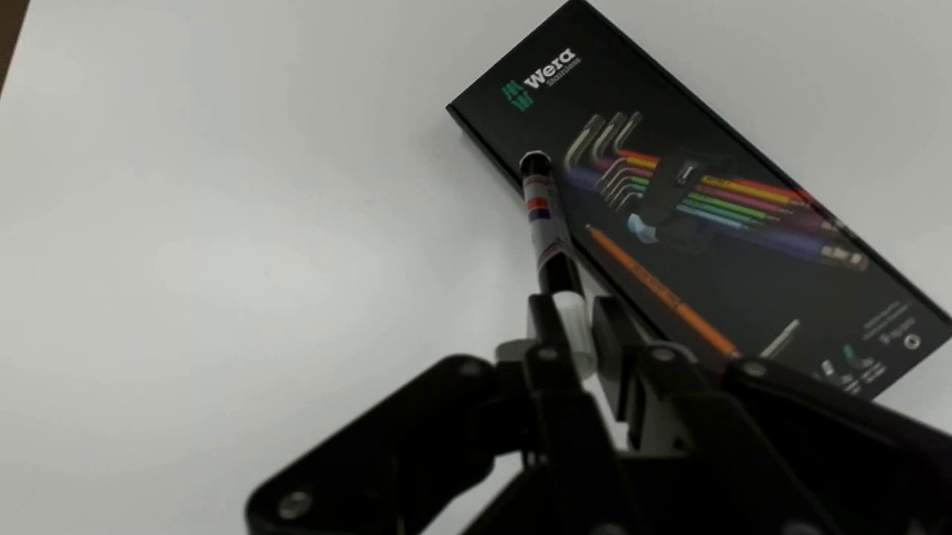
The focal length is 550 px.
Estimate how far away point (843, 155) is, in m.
0.286
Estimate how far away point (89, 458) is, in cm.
35.5
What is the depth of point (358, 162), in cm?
35.8
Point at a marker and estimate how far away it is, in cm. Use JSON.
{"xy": [547, 215], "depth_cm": 22.9}
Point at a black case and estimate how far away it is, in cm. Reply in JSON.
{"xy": [691, 201], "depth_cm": 26.2}
